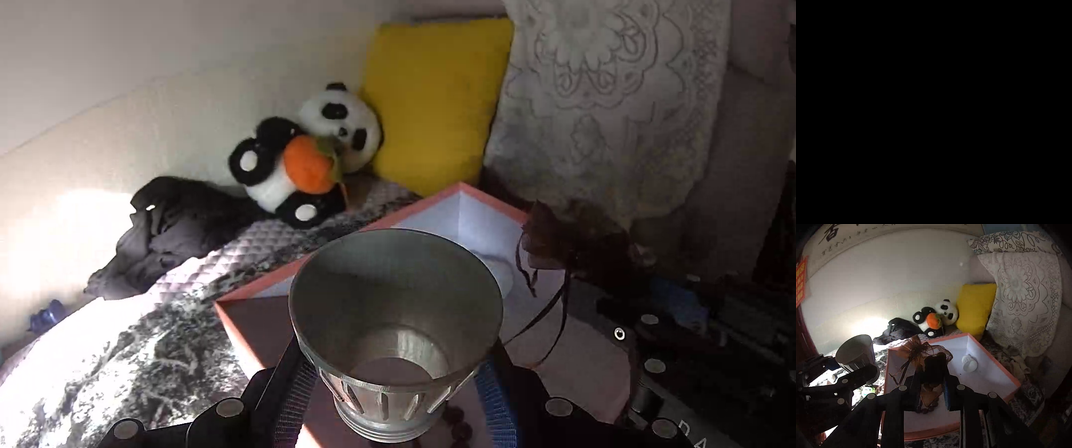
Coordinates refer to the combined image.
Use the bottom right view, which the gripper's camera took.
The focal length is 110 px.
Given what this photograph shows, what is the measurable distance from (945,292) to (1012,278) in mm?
519

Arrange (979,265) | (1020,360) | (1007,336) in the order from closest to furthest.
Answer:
(1020,360)
(1007,336)
(979,265)

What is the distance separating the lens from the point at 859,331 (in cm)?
70.9

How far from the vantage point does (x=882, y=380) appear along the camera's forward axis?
410 mm

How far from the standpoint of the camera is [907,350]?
0.129 metres

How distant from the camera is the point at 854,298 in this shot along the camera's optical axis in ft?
1.917

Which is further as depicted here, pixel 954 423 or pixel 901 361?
pixel 901 361

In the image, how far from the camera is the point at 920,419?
0.253 m

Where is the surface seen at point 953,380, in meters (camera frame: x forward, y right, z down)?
(0.088, 0.019, 0.035)

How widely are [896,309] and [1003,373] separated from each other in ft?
2.442

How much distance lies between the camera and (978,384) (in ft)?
1.061

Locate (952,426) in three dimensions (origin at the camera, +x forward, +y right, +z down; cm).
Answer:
(15.5, 4.2, 17.0)

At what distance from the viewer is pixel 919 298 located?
0.733 m

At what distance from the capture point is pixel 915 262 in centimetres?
59.4

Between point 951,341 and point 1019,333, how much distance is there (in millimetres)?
359

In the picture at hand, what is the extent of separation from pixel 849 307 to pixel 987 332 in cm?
97.1

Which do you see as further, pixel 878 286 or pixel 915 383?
pixel 878 286

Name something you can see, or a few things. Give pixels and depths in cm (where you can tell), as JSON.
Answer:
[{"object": "brown mesh gift pouch", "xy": [923, 350]}, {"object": "pink box", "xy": [990, 379], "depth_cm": 29.6}]
